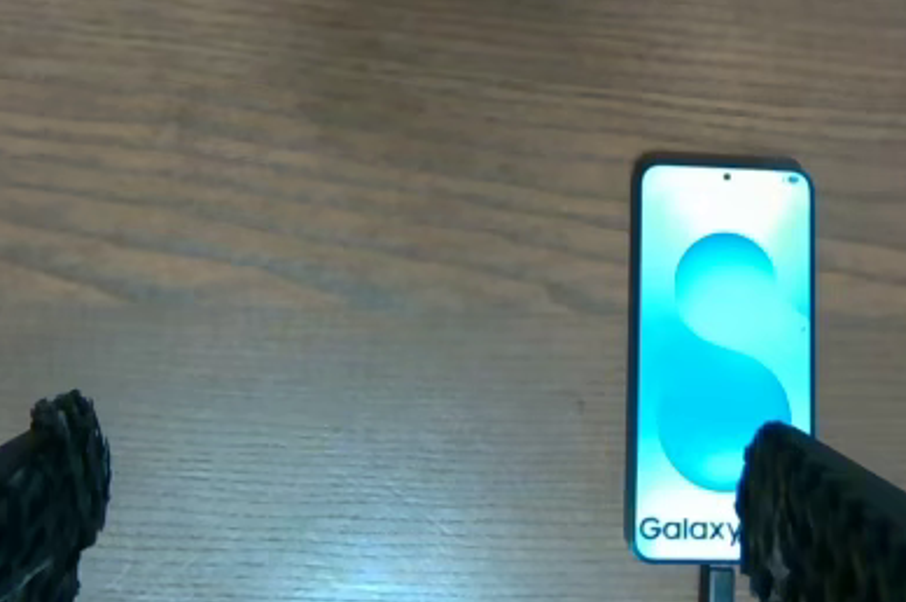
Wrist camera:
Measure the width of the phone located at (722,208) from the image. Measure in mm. 75
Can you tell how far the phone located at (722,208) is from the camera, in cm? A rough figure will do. 31
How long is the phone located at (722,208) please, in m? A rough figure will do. 0.16
